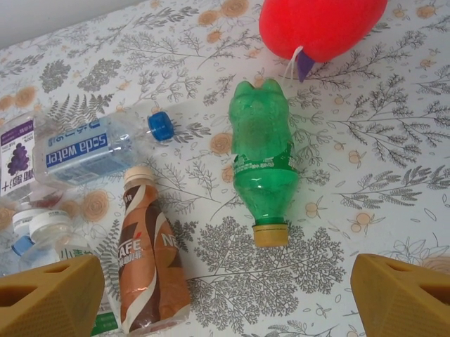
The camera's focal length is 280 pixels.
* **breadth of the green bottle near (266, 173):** 2.2 in.
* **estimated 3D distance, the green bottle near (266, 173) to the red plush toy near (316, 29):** 5.7 in.
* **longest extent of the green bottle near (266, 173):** 5.8 in.
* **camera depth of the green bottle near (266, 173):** 9.3 in.
